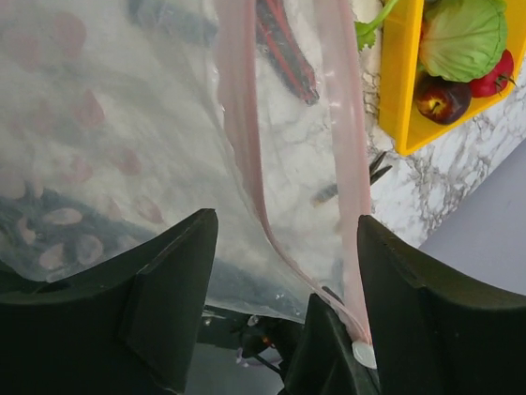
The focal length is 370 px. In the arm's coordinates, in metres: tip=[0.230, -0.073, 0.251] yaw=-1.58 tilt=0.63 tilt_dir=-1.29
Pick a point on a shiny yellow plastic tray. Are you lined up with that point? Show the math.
Shiny yellow plastic tray: pixel (396, 99)
Where the gripper would land, going straight down: (126, 44)
Gap right in the picture ≈ 0.288 m
Gap up in the picture ≈ -0.122 m
Picture right, in the arm's axes = (cos(yaw), sin(yaw)) = (cos(-1.58), sin(-1.58)) = (-0.009, -1.000)
Picture up, in the arm's axes = (-sin(yaw), cos(yaw)) = (1.000, -0.009)
Move = gap right × picture right + gap up × picture up = 0.288 × (-0.009, -1.000) + (-0.122) × (1.000, -0.009) = (-0.125, -0.287) m
Goal = tip + move = (0.230, -0.073) + (-0.125, -0.287) = (0.105, -0.360) m
Length of the move = √((-0.125)² + (-0.287)²) = 0.313 m
Lined up (within 0.02 m)? 0.313 ≥ 0.02, so no
